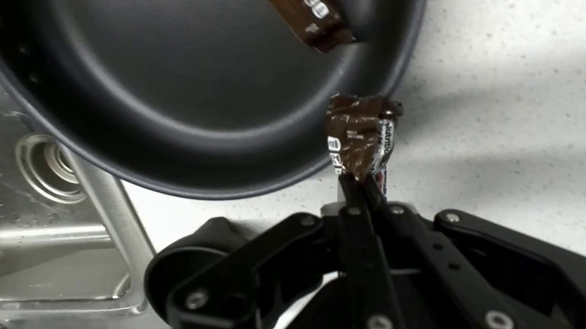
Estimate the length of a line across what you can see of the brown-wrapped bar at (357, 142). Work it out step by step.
Actual span ~ 3.7 cm
Edges: (351, 173), (367, 96)
Apparent span = sqrt((367 - 351)**2 + (173 - 96)**2) = 79 px
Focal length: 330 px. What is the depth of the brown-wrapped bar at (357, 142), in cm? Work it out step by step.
Depth = focal length * actual span / apparent span = 330 * 3.7 / 79 = 15.5 cm
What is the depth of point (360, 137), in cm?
15.2
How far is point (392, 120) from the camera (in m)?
0.151
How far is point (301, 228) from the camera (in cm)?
11.7
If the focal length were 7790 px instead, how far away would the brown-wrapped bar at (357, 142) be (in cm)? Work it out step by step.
Depth = focal length * actual span / apparent span = 7790 * 3.7 / 79 = 364.8 cm
